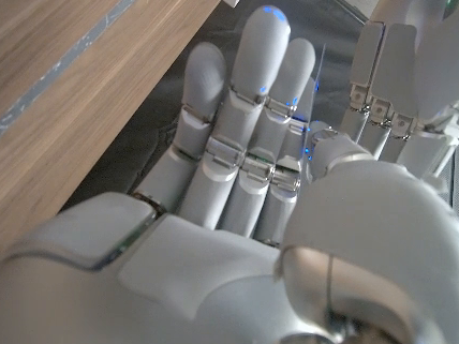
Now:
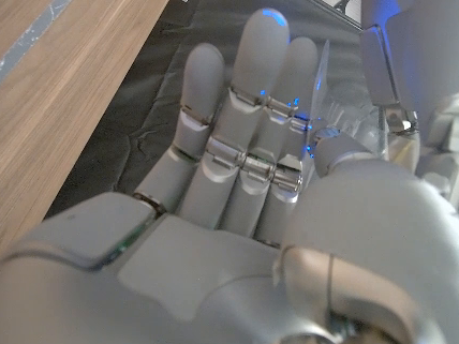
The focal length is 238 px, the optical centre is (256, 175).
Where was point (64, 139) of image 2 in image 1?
[101, 127]
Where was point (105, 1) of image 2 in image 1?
[156, 9]
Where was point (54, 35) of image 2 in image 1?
[105, 40]
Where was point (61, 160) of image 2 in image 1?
[96, 144]
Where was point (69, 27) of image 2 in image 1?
[119, 32]
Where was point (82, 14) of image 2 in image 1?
[133, 21]
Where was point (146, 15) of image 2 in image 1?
[193, 19]
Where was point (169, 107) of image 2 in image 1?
hidden
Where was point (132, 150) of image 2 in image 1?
[159, 143]
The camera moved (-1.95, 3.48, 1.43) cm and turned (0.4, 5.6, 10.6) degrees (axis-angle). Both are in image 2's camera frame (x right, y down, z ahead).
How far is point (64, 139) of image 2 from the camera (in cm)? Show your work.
Same point in image 1: (101, 127)
Lens distortion: small
With the camera's turn undone = (101, 127) rotated by (-0.4, -5.6, -10.6) degrees = (59, 159)
Disparity in y = 159 − 139 = 20 px
Pixels from centre = 159 − 175 = -16 px
Depth = (focal length × move down − pixels from centre × move ahead) ÷ disparity = (238 × 3.48 − (-16) × 1.43) ÷ 20 = (828.24 − (-22.88)) ÷ 20 = 851.12 ÷ 20 = 42.6 cm
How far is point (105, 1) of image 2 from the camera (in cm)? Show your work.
Same point in image 1: (156, 9)
Lens distortion: small, but non-square pixels can throw off triangulation
Depth by eye ≈ 40.6 cm
